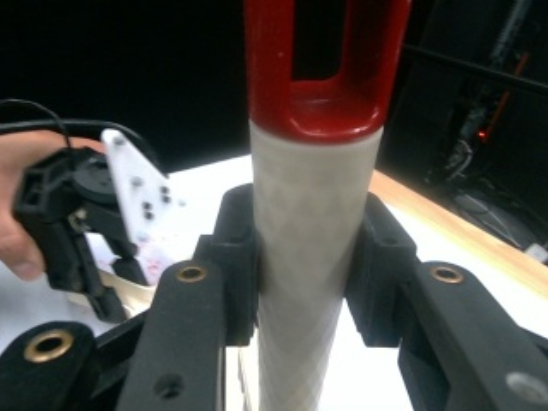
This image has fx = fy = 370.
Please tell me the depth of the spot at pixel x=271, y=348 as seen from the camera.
That's 10.2 centimeters.
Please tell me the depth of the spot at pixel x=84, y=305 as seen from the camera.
That's 30.8 centimeters.
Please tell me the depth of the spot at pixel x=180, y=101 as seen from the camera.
That's 117.4 centimeters.
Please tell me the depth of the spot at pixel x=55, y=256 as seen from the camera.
That's 23.7 centimeters.
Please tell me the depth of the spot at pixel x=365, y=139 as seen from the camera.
That's 6.9 centimeters.
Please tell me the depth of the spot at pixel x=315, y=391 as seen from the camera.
That's 12.1 centimeters.
